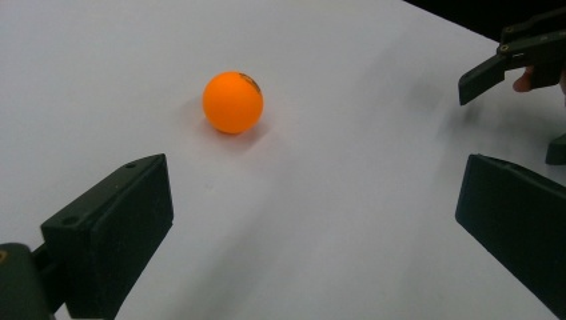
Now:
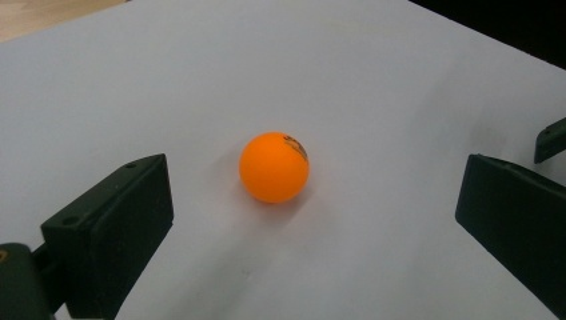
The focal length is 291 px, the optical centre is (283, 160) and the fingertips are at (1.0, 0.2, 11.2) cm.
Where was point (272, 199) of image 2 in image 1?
[232, 129]
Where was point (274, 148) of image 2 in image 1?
[231, 83]
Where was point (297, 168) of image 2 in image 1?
[251, 99]
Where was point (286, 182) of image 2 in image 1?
[242, 110]
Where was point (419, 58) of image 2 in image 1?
[370, 29]
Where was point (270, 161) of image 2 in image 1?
[227, 92]
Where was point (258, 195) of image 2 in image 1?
[219, 126]
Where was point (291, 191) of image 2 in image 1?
[249, 121]
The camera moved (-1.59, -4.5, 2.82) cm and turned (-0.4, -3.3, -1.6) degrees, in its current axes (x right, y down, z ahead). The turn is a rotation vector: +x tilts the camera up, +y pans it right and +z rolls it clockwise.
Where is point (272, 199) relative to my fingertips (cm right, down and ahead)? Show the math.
Match in image 1: (232, 129)
Lens distortion: small
With the camera's turn undone = (232, 129) rotated by (0.4, 3.3, 1.6) degrees = (250, 126)
Parallax in y = 126 − 199 = -73 px
Pixels from centre = 126 − 160 = -34 px
Depth = (focal length × move down − pixels from centre × move ahead) / parallax = (291 × (-4.5) − (-34) × 2.82) / (-73) = (-1309.5 − (-95.88)) / (-73) = -1213.62 / (-73) = 16.6 cm
Right of the camera = (x − centre x) × depth / focal length = (272 − 283) × 16.6 / 291 = -0.6 cm
Down from the camera = (y − centre y) × depth / focal length = (199 − 160) × 16.6 / 291 = 2.2 cm
From the fingertips = (right, down, depth) − fingertips = (-0.6, 2.2, 16.6) − (1.0, 0.2, 11.2) = (-1.6, 2.0, 5.4) cm
Is that point where the fingertips would close? no
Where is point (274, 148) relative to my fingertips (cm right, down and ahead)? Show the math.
Match in image 1: (231, 83)
Lens distortion: small
With the camera's turn undone = (231, 83) rotated by (0.4, 3.3, 1.6) degrees = (250, 80)
Parallax in y = 80 − 148 = -68 px
Pixels from centre = 80 − 160 = -80 px
Depth = (focal length × move down − pixels from centre × move ahead) / parallax = (291 × (-4.5) − (-80) × 2.82) / (-68) = (-1309.5 − (-225.6)) / (-68) = -1083.9 / (-68) = 15.9 cm
Right of the camera = (x − centre x) × depth / focal length = (274 − 283) × 15.9 / 291 = -0.5 cm
Down from the camera = (y − centre y) × depth / focal length = (148 − 160) × 15.9 / 291 = -0.7 cm
From the fingertips = (right, down, depth) − fingertips = (-0.5, -0.7, 15.9) − (1.0, 0.2, 11.2) = (-1.5, -0.9, 4.7) cm
Is that point where the fingertips would close? no
